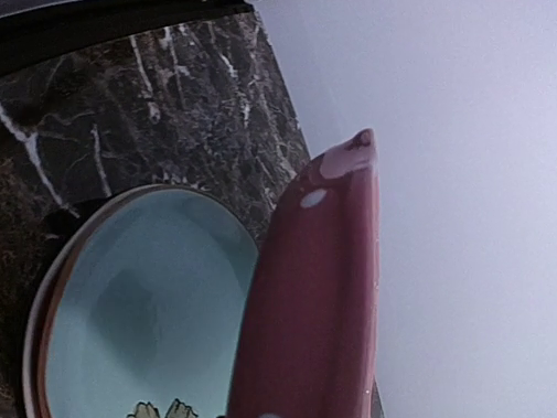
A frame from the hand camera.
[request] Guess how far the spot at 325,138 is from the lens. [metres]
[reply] 0.509
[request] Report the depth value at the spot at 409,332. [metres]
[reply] 0.637
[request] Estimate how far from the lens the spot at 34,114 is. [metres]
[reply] 0.172
